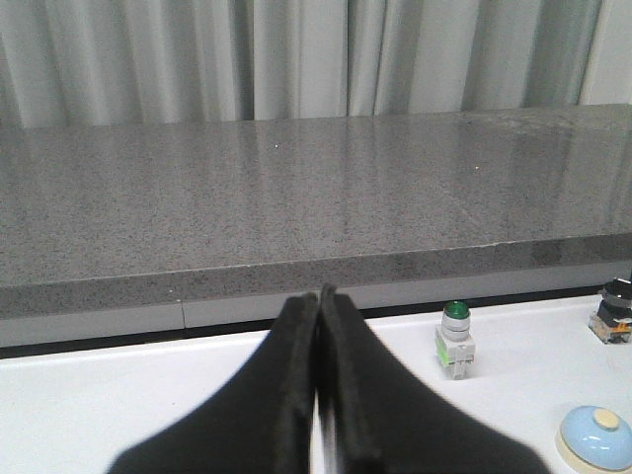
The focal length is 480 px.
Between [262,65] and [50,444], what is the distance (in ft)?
2.763

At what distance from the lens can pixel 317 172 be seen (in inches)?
31.65

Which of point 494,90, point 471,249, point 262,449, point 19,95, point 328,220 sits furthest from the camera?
point 494,90

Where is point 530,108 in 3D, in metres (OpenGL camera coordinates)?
(0.524, 0.262, -1.196)

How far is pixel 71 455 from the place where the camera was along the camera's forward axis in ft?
1.420

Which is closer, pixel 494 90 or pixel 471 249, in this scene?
pixel 471 249

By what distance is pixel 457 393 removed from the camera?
496 mm

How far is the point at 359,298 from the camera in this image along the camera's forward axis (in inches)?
23.22

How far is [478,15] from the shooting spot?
113.2 centimetres

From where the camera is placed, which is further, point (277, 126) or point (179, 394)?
point (277, 126)

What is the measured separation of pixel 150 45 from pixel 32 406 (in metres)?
0.796

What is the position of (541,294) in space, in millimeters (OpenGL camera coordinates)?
(299, -106, -650)

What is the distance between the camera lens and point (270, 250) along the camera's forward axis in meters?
0.570

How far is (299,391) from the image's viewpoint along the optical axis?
0.079 meters

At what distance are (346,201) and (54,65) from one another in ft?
2.489

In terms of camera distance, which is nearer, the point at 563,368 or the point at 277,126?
the point at 563,368

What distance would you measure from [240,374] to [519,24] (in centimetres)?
128.4

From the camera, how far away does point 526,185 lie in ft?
2.440

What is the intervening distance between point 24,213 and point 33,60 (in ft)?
1.673

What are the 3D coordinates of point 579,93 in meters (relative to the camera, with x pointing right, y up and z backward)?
(0.674, 0.313, -1.255)

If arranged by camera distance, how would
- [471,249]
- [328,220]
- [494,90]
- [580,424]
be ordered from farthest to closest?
[494,90] > [328,220] > [471,249] > [580,424]

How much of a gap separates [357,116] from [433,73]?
22.3cm

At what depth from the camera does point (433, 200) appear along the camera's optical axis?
69.3cm
